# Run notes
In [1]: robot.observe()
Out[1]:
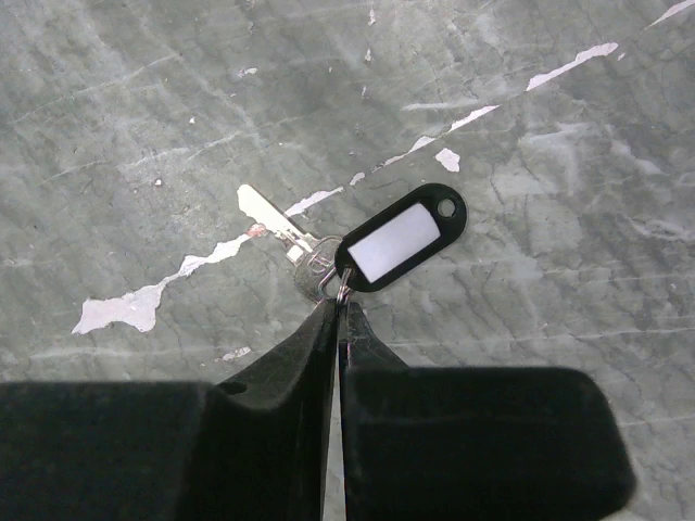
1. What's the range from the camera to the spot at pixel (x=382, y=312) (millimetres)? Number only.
152
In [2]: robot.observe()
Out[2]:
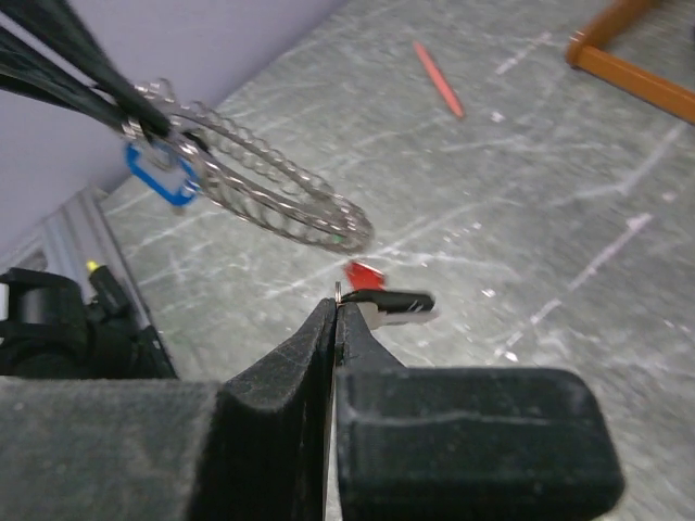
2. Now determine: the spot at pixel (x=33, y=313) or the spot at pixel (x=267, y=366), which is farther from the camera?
spot at pixel (x=33, y=313)
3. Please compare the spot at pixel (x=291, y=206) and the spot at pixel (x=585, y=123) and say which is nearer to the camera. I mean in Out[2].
spot at pixel (x=291, y=206)
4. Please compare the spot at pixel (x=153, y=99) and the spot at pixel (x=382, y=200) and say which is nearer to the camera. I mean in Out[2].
spot at pixel (x=153, y=99)
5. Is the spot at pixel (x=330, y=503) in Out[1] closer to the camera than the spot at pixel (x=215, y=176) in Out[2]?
yes
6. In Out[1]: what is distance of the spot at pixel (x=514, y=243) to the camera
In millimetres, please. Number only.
146
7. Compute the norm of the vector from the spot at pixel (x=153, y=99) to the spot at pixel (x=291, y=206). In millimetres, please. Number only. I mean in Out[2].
79
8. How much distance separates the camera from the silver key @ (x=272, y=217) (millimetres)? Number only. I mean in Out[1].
150
